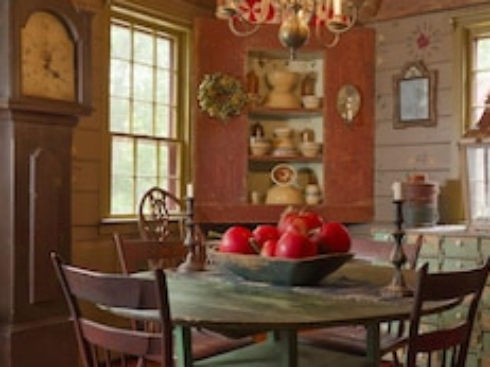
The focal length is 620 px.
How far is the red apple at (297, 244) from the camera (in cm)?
236.5
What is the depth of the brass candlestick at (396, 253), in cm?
235.7
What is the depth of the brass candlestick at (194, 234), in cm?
289.1
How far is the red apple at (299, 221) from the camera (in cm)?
250.6
